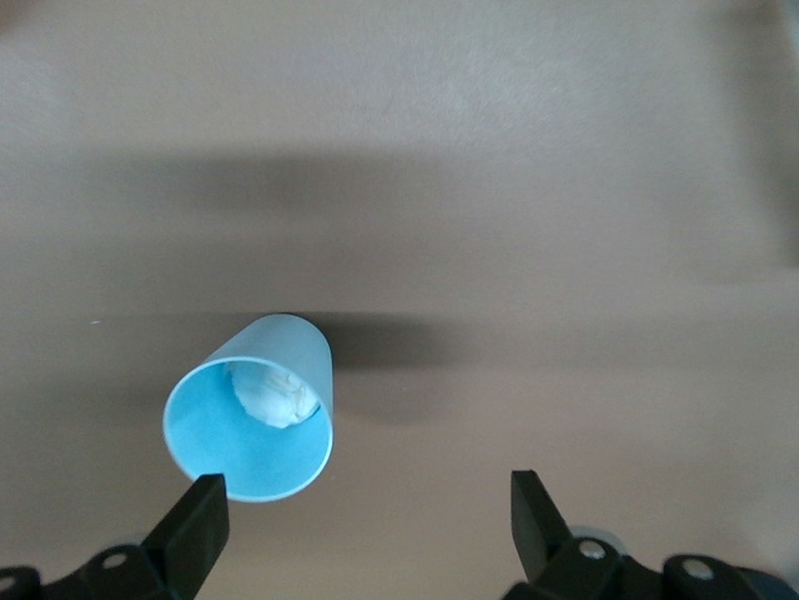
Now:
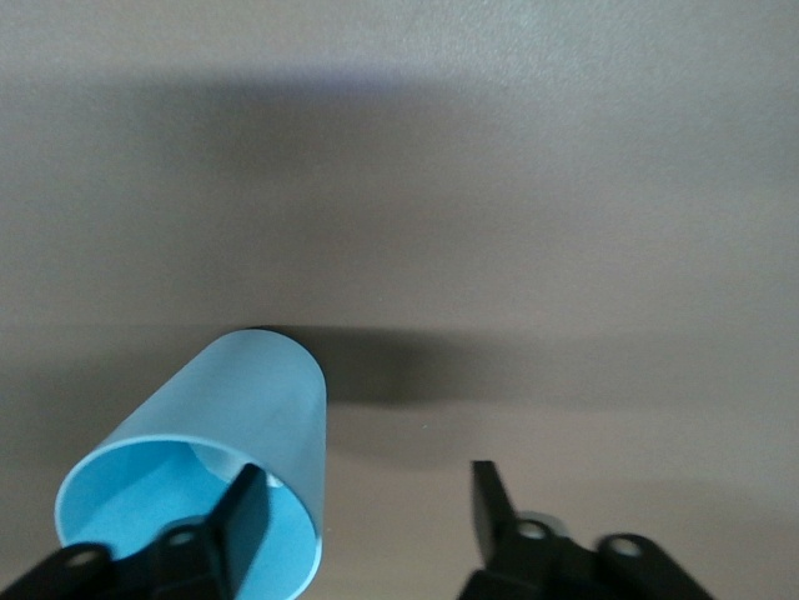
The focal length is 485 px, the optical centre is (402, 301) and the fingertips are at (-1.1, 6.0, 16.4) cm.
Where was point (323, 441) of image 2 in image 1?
[331, 388]
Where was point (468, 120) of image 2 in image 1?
[429, 173]
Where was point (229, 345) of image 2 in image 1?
[264, 322]
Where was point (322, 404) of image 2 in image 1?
[329, 364]
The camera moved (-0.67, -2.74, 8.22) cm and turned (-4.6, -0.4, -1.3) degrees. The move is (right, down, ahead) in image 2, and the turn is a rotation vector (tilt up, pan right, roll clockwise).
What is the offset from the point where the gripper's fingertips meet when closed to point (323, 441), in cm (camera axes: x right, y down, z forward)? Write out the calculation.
Match in image 1: (331, 388)
Lens distortion: small
Without the rotation = (331, 388) rotated by (4.6, 0.4, 1.3) degrees = (334, 347)
Shift in y = 347 - 441 = -94 px
Pixels from centre = 347 - 301 = 46 px
Depth = (focal length * move down - pixels from centre * move ahead) / shift = (485 * (-2.74) - 46 * 8.22) / (-94) = (-1328.9 - 378.12) / (-94) = -1707.02 / (-94) = 18.2 cm
Right of the camera = (x - centre x) * depth / focal length = (323 - 402) * 18.2 / 485 = -3.0 cm
Down from the camera = (y - centre y) * depth / focal length = (441 - 301) * 18.2 / 485 = 5.3 cm
Offset = (right, down, depth) - fingertips = (-3.0, 5.3, 18.2) - (-1.1, 6.0, 16.4) = (-1.9, -0.7, 1.8) cm
Between the fingers? no
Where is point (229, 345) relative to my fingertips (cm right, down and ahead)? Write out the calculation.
Match in image 1: (264, 322)
Lens distortion: small
Without the rotation = (264, 322) rotated by (4.6, 0.4, 1.3) degrees = (268, 280)
Shift in y = 280 - 345 = -65 px
Pixels from centre = 280 - 301 = -21 px
Depth = (focal length * move down - pixels from centre * move ahead) / shift = (485 * (-2.74) - (-21) * 8.22) / (-65) = (-1328.9 - (-172.62)) / (-65) = -1156.28 / (-65) = 17.8 cm
Right of the camera = (x - centre x) * depth / focal length = (229 - 402) * 17.8 / 485 = -6.3 cm
Down from the camera = (y - centre y) * depth / focal length = (345 - 301) * 17.8 / 485 = 1.6 cm
Offset = (right, down, depth) - fingertips = (-6.3, 1.6, 17.8) - (-1.1, 6.0, 16.4) = (-5.2, -4.4, 1.4) cm
Between the fingers? no
